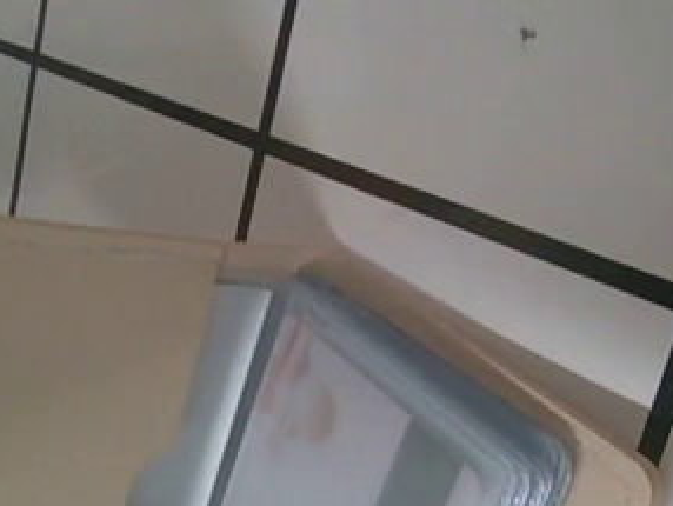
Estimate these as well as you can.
Does pixel (652, 194) fall at a range of less than 0.3 m from the camera? (yes/no)
=> yes
Of the two, pixel (255, 370) and pixel (92, 248), which one is farther back?
=> pixel (255, 370)
Given pixel (356, 314) and pixel (634, 170), return the one farther from the camera.
=> pixel (356, 314)
Camera-to-pixel (507, 147) range? Roughly is fine.
=> 0.15 m
Check: pixel (481, 125) nearer than 0.06 m to camera? (yes/no)
=> no
How far apart are pixel (507, 147) and pixel (652, 194) in real space, point to point? Roughly is fine.
=> 0.03 m
